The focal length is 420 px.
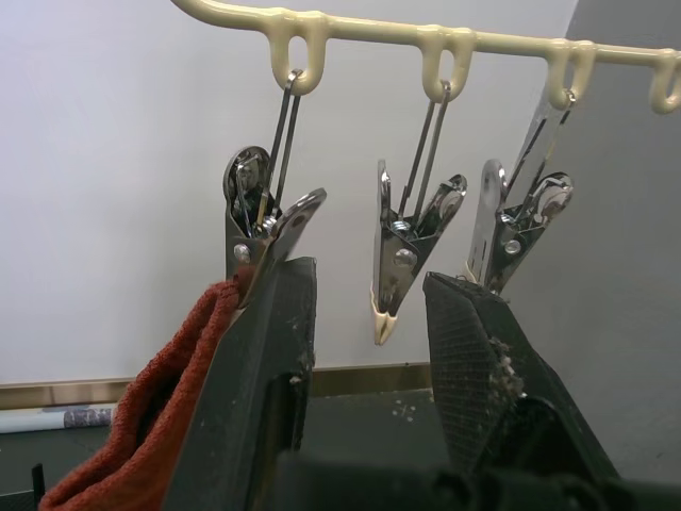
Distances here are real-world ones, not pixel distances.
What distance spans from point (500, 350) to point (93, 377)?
0.89 m

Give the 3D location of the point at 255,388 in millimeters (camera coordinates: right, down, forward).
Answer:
(-13, 19, 60)

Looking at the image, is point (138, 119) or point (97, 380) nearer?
point (138, 119)

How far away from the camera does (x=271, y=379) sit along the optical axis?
0.201 feet

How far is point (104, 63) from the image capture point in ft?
1.67

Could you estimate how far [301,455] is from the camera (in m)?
0.05

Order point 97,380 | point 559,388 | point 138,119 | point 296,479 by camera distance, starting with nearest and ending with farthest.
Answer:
point 296,479, point 559,388, point 138,119, point 97,380

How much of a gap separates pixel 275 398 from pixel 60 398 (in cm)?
92.1

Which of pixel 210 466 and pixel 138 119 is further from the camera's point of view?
pixel 138 119

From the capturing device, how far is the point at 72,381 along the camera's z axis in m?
0.77

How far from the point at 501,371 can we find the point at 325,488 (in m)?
0.04

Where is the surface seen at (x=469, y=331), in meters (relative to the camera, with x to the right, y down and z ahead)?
(0.024, 0.014, 0.077)

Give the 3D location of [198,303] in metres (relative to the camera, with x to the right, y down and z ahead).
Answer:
(-0.043, 0.015, 0.124)

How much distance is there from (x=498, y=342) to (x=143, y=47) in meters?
0.58

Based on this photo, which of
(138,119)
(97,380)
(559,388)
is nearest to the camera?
(559,388)

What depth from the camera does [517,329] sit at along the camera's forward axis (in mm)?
74

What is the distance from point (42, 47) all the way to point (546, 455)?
631 mm

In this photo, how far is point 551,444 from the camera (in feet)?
0.20

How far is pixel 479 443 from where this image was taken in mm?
69

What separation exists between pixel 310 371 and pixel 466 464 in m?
0.03

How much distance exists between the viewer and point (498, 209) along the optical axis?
0.713ft

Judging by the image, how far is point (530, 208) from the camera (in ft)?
0.71
